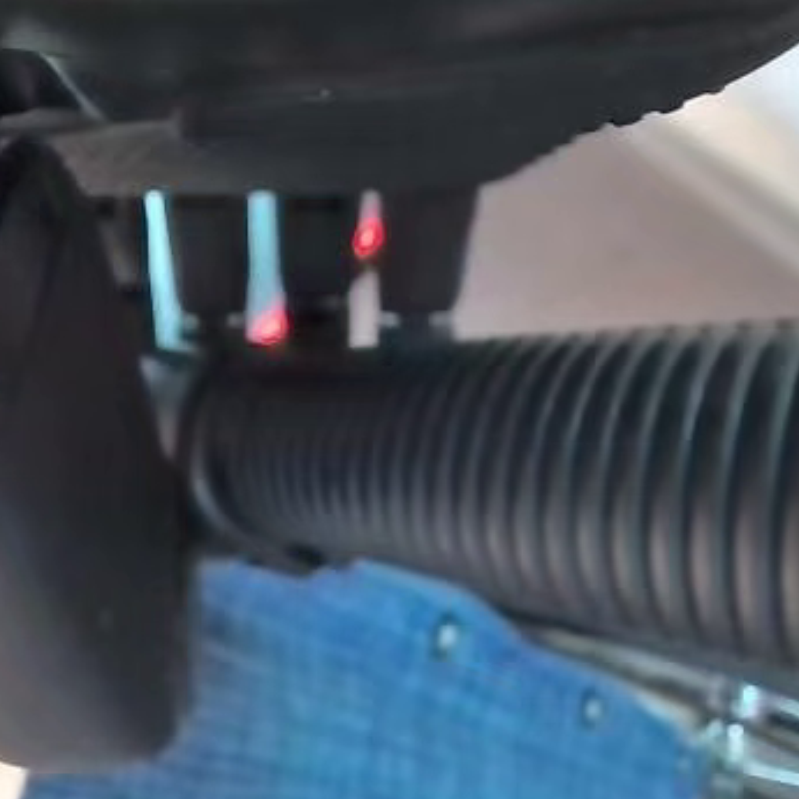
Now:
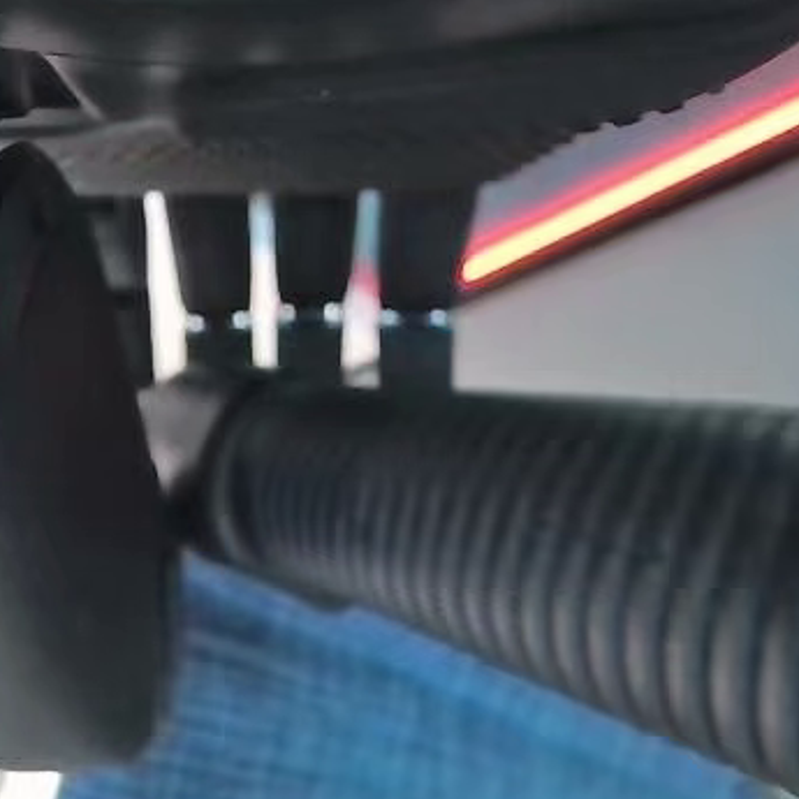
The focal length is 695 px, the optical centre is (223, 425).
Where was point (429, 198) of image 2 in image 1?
on the gripper
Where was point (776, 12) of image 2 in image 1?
on the gripper
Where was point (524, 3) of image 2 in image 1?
on the gripper
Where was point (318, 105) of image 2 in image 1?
on the gripper
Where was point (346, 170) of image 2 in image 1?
on the gripper
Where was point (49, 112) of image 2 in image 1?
on the gripper
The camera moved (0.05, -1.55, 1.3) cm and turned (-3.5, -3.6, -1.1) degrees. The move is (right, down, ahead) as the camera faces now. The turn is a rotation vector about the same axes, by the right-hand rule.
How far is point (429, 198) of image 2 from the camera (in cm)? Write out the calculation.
Match in image 1: it moves with the camera, so can't triangulate
Depth ≈ 10.5 cm
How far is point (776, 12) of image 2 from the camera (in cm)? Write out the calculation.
Match in image 1: it moves with the camera, so can't triangulate
Depth ≈ 5.2 cm
